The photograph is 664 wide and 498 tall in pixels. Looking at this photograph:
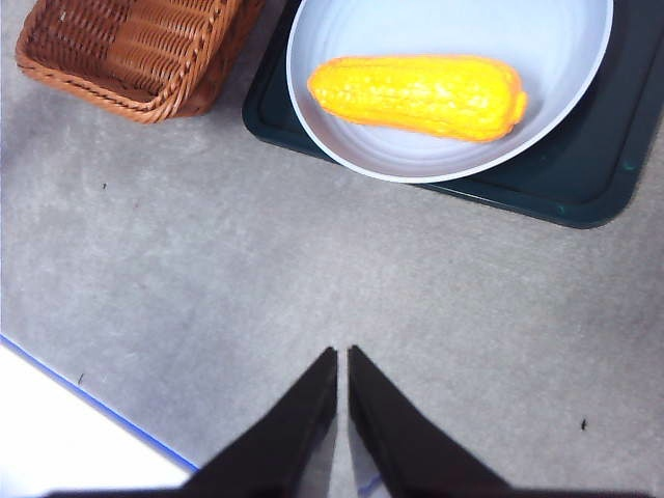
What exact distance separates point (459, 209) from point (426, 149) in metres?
0.045

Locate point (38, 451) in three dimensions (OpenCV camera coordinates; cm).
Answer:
(-23.4, 15.9, 36.3)

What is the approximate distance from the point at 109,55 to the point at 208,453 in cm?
35.1

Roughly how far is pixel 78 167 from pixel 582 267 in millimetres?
408

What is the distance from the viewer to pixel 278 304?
1.056 feet

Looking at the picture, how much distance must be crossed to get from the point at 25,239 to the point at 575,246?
44.2 cm

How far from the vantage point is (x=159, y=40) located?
1.337ft

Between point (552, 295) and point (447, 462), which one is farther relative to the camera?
point (552, 295)

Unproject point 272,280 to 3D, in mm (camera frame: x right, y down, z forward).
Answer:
(-48, 23, 328)

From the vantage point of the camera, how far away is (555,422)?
25.1 centimetres

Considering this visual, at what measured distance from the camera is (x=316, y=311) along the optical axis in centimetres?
31.1

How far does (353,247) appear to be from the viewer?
0.313 meters

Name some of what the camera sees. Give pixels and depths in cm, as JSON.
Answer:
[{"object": "plate", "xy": [353, 156], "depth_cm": 30.4}]

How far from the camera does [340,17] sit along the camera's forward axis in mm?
336

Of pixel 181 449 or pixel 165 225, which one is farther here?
pixel 165 225

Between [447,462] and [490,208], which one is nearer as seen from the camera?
[447,462]

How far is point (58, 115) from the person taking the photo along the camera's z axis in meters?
0.442

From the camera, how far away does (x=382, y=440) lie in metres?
0.075
